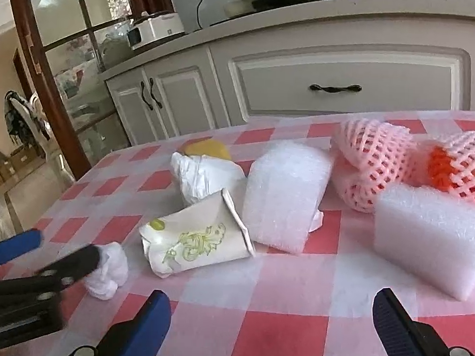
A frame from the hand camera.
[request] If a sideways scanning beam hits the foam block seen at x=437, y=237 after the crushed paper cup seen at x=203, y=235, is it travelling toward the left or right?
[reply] right
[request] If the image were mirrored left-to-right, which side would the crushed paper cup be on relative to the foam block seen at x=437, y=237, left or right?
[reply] right
